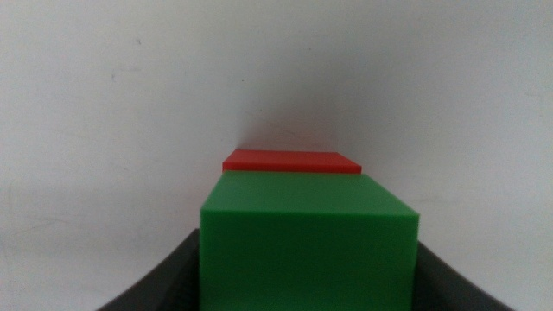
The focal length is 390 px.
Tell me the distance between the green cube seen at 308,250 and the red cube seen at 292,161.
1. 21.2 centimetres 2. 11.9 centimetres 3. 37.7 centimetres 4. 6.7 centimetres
4

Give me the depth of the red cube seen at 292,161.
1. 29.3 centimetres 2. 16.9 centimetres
2

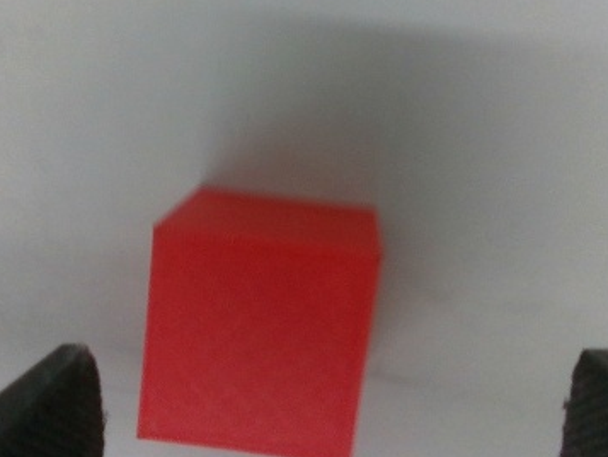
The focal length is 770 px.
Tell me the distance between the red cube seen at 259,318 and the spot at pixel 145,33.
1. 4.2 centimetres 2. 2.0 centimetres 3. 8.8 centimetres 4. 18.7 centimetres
3

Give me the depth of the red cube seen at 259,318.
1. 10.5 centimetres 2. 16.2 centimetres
2

